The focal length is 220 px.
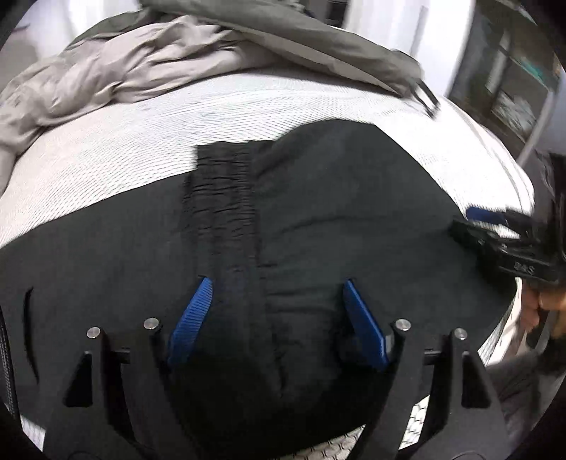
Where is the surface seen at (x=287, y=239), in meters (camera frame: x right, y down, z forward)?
(0.006, 0.006, 0.145)

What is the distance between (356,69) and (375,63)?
79 millimetres

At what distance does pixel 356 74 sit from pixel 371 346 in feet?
2.115

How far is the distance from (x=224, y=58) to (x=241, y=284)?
60.9 centimetres

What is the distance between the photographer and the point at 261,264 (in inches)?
5.25

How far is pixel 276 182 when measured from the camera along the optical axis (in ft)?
0.575

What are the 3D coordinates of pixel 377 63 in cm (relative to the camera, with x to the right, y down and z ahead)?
(29.3, -49.1, 44.5)

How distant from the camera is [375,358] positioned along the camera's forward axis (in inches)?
2.54

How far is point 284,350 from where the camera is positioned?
103mm

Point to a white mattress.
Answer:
(117, 149)

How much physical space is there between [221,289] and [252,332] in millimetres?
32

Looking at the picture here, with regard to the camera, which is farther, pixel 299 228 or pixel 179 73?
pixel 179 73

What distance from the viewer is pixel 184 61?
409 millimetres

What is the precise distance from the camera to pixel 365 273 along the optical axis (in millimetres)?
132

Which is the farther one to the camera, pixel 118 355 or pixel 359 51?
pixel 359 51

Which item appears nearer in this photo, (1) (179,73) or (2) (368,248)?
(2) (368,248)

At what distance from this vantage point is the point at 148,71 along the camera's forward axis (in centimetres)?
38.4

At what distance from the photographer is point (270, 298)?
0.395ft
